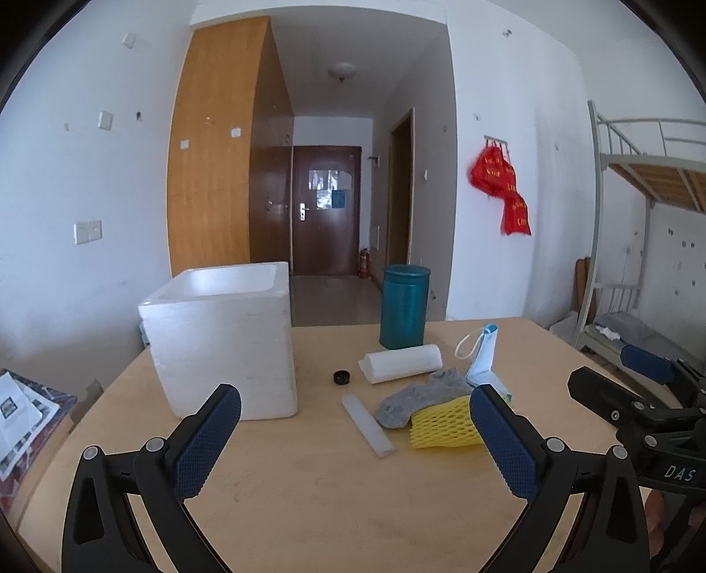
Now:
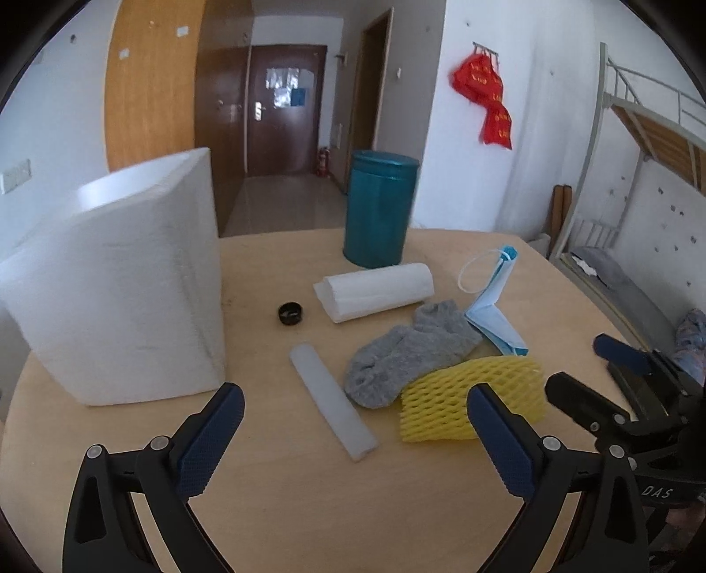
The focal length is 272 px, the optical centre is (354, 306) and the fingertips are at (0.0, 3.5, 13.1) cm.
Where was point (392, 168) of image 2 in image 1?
[411, 278]
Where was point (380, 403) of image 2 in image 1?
[397, 424]
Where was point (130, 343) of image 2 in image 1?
[242, 373]
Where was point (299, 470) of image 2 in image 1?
[343, 460]
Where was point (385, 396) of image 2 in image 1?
[401, 420]
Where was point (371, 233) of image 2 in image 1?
[399, 326]
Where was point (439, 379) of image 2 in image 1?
[435, 409]
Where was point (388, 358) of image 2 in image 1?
[404, 399]
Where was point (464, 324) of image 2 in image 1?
[462, 382]
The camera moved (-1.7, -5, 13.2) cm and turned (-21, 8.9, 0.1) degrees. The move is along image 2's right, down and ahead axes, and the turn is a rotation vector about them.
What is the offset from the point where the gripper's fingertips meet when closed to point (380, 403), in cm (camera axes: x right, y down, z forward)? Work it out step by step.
Same point in image 1: (397, 424)
Lens distortion: too large to triangulate
Depth ≈ 19.3 cm
Right of the camera ≈ 1.9 cm
Down from the camera ≈ 7.2 cm
From the fingertips = (right, down, depth) - fingertips = (1.9, 7.2, 19.3) - (0.0, 3.5, 13.1) = (1.9, 3.7, 6.2) cm
Is that point where the fingertips would close? no
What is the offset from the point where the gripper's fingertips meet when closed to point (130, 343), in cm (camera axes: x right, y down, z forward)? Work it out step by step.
Same point in image 1: (242, 373)
Lens distortion: significant, but it mostly cancels in the depth
Without the rotation = (242, 373) rotated by (21, -8.9, -0.1) degrees = (192, 273)
Disparity in y = 273 - 343 = -70 px
Pixels from centre = 273 - 306 = -33 px
Depth = (focal length × move down - pixels from centre × move ahead) / disparity = (272 × (-5) - (-33) × 13.2) / (-70) = (-1360 - (-435.6)) / (-70) = -924.4 / (-70) = 13.2 cm
Right of the camera ≈ -14.7 cm
Down from the camera ≈ 2.4 cm
From the fingertips = (right, down, depth) - fingertips = (-14.7, 2.4, 13.2) - (0.0, 3.5, 13.1) = (-14.7, -1.1, 0.1) cm
Is that point where the fingertips would close? no
